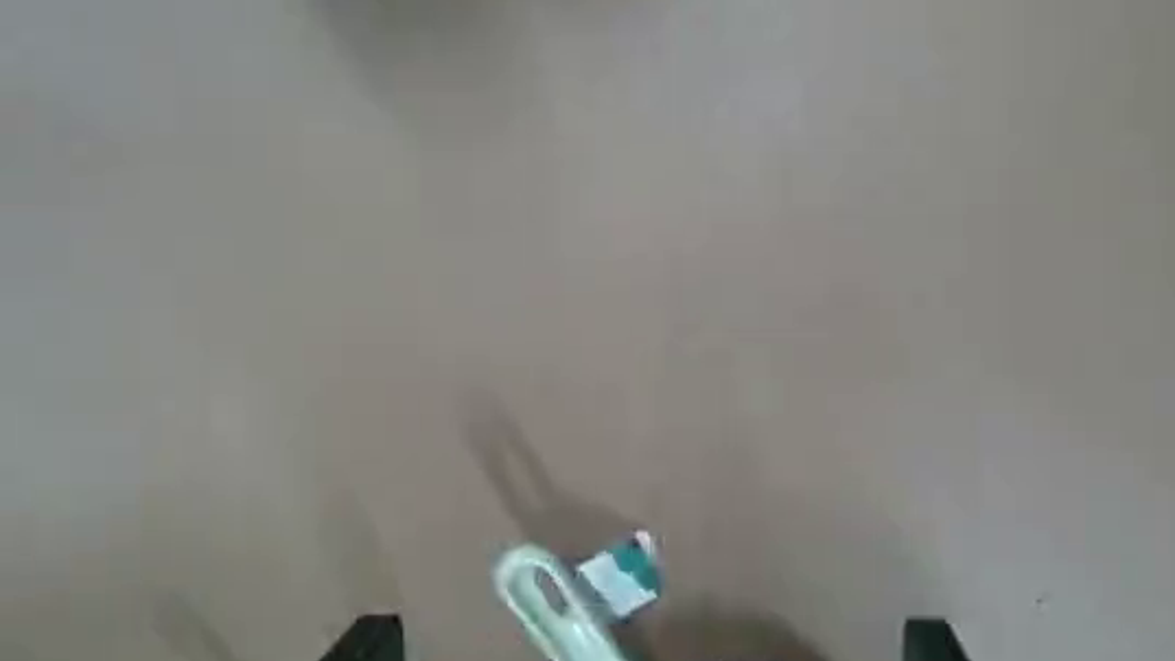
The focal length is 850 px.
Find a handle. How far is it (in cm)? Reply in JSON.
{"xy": [537, 585], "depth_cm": 44.4}
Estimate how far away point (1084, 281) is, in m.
0.468
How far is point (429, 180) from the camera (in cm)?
48.3
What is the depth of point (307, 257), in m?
0.493
